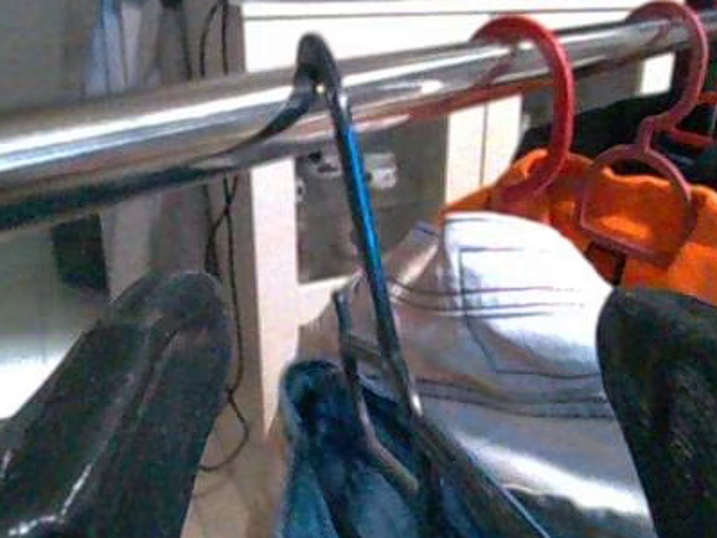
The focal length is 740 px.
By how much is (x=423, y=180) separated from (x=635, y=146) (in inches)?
26.50

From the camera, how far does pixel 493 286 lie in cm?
21.6

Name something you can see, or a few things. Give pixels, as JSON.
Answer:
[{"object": "dark wire hanger", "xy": [349, 184]}]

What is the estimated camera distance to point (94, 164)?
0.135 metres

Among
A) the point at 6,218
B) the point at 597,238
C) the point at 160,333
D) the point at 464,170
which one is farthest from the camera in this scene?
the point at 464,170

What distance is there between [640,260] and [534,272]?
0.163 m

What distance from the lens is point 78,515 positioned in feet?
0.199

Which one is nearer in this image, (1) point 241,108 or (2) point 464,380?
(1) point 241,108

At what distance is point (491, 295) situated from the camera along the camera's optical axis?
0.706ft

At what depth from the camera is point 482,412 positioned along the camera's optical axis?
0.214 m

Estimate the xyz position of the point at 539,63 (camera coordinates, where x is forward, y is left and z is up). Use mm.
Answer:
(237, -60, 67)

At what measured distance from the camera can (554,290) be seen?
215 mm

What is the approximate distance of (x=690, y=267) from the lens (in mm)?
341

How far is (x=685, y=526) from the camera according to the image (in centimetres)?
8.3

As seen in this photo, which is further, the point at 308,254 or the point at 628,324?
the point at 308,254

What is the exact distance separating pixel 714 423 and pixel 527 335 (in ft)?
0.436

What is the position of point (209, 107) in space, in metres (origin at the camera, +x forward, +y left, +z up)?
(0.149, 0.031, 0.034)
